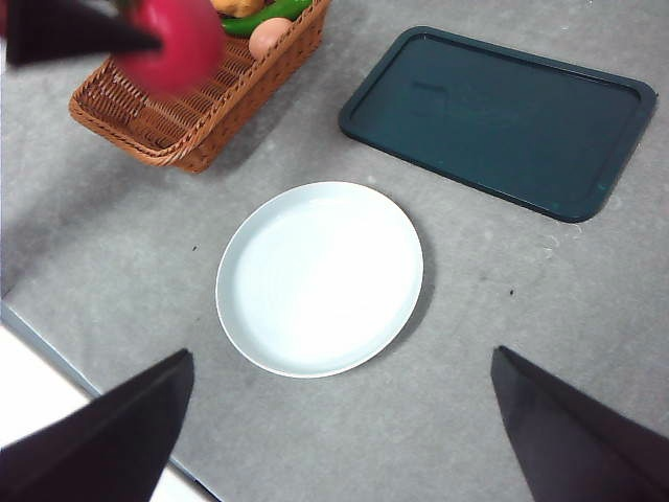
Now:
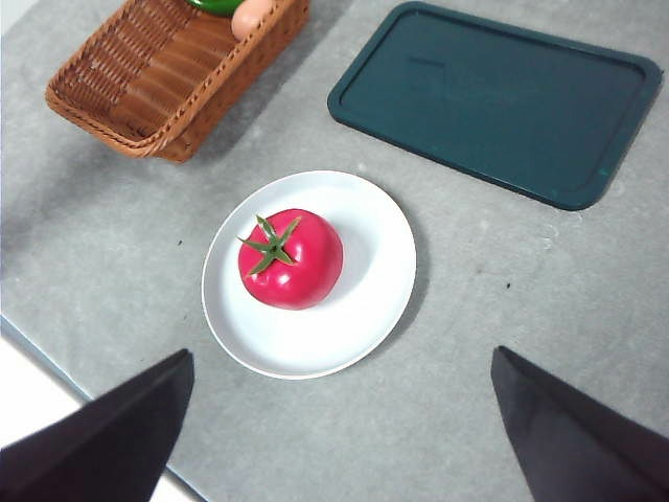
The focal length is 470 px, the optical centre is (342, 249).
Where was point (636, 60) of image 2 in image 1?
[632, 84]
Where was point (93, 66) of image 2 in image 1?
[115, 80]
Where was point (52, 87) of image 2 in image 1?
[76, 98]
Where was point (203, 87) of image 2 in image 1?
[222, 101]
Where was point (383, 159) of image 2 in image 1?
[391, 172]
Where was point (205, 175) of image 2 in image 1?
[220, 185]
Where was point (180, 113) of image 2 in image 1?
[199, 125]
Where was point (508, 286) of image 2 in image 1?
[511, 292]
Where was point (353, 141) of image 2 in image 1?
[363, 155]
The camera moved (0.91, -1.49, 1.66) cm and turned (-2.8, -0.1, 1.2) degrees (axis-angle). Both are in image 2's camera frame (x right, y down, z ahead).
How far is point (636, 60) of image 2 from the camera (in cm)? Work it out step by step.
Match in image 1: (632, 84)
Lens distortion: small
Without the rotation = (632, 84) rotated by (2.8, 0.1, -1.2) degrees = (635, 51)
Shift in y = 51 - 60 = -9 px, too small to triangulate
Estimated depth ≈ 40.5 cm
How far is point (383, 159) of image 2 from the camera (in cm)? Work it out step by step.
Match in image 1: (391, 172)
Lens distortion: small
Without the rotation = (391, 172) rotated by (2.8, 0.1, -1.2) degrees = (390, 147)
Shift in y = 147 - 159 = -12 px
Pixels from centre = 147 - 249 = -102 px
Depth = (focal length * move down - pixels from centre * move ahead) / shift = (470 * (-1.49) - (-102) * 1.66) / (-12) = (-700.3 - (-169.32)) / (-12) = -530.98 / (-12) = 44.2 cm
